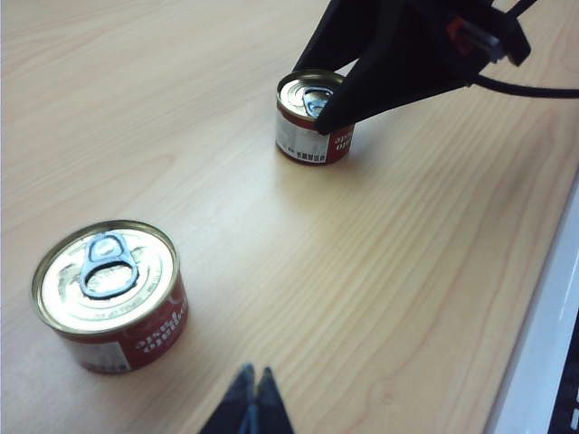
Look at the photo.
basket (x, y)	not in view
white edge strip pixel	[543, 344]
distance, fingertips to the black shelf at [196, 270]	not in frame
